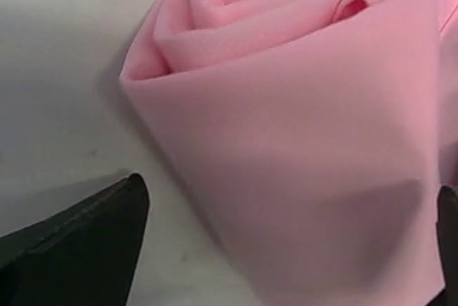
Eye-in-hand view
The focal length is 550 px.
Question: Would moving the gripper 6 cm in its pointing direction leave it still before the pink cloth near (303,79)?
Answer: nope

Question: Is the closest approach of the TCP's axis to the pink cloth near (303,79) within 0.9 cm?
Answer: nope

